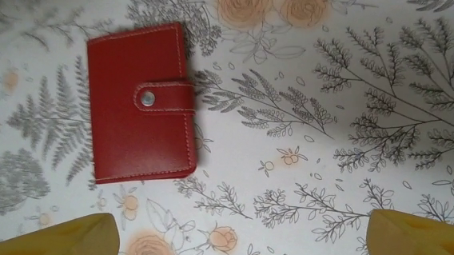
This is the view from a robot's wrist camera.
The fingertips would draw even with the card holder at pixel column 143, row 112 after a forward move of 12.0 centimetres.
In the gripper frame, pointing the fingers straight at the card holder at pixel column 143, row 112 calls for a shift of 6.4 centimetres to the left and 2.0 centimetres down.
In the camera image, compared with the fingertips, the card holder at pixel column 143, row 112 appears higher.
